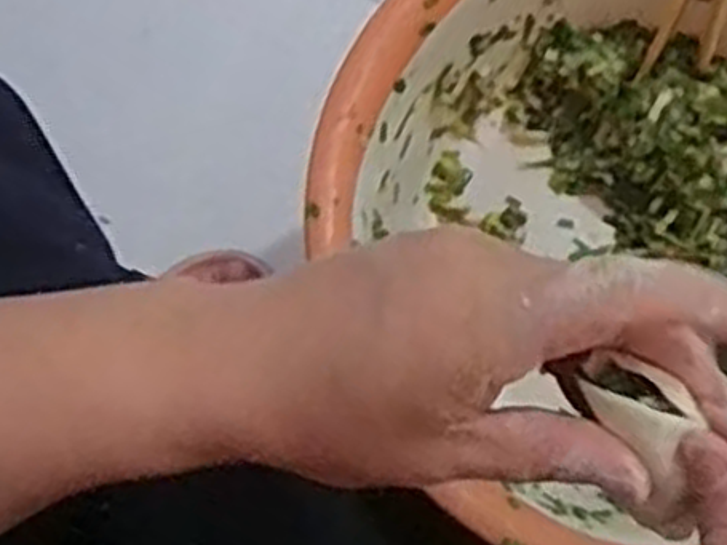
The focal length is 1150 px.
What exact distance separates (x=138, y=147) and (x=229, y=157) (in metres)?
0.069

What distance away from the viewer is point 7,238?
45.9 cm

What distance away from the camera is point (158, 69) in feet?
2.902

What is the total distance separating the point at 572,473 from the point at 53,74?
0.694m

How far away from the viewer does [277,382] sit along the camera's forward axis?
11.61 inches

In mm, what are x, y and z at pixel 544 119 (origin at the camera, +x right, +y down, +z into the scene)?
(92, -78, 573)

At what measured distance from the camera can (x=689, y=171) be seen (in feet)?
1.707

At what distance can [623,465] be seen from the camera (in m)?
0.299

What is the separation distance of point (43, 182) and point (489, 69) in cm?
21.2

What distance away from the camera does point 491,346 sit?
0.902 ft

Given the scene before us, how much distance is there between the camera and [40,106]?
896mm

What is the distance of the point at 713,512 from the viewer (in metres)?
0.294

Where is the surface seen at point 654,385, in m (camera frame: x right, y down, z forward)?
(0.078, 0.030, 0.304)

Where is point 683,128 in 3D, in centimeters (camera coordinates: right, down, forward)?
(14.8, -6.7, 52.0)

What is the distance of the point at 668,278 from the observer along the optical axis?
10.61 inches
